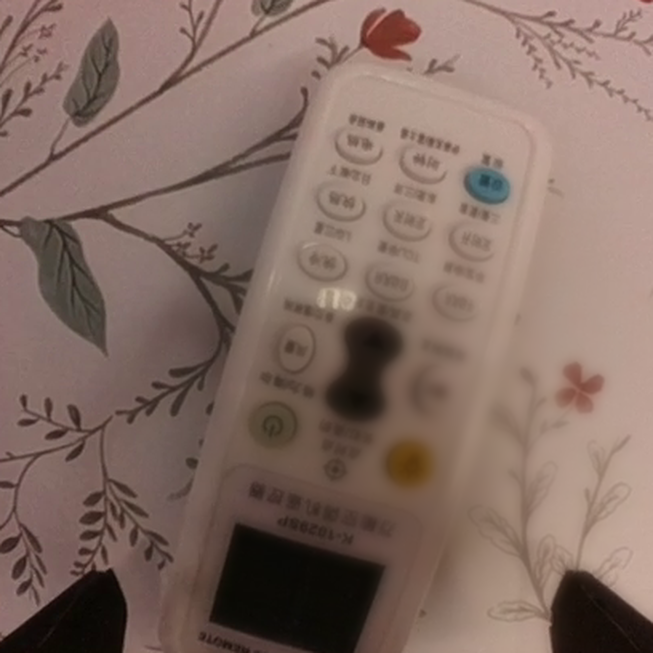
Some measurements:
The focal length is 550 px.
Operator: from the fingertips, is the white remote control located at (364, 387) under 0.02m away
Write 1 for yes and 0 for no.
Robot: 0
